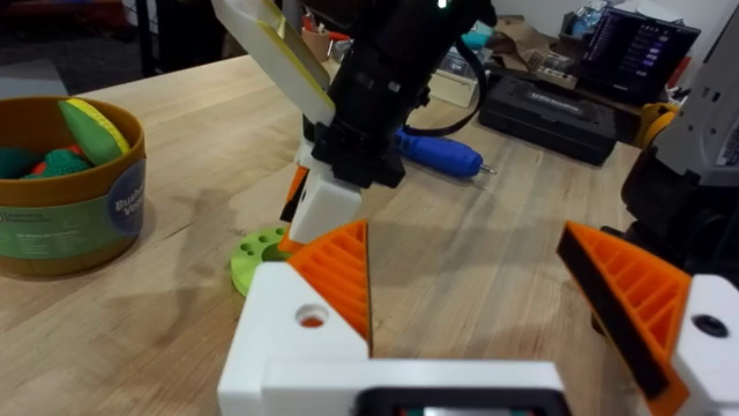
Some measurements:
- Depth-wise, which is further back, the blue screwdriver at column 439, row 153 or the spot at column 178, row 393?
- Of the blue screwdriver at column 439, row 153 and the spot at column 178, row 393, the one sitting further away is the blue screwdriver at column 439, row 153.
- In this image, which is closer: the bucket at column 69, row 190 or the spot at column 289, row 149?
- Of the bucket at column 69, row 190 and the spot at column 289, row 149, the shallower in depth is the bucket at column 69, row 190.
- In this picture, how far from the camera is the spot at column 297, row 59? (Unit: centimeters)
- From the viewpoint of this photo, the spot at column 297, row 59 is 25.4 centimeters away.
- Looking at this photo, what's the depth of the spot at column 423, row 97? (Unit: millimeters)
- The depth of the spot at column 423, row 97 is 289 millimeters.
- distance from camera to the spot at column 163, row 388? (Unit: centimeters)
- The camera is separated from the spot at column 163, row 388 by 28.6 centimeters.
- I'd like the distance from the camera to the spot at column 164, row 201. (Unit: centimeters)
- The spot at column 164, row 201 sits 44.5 centimeters from the camera.
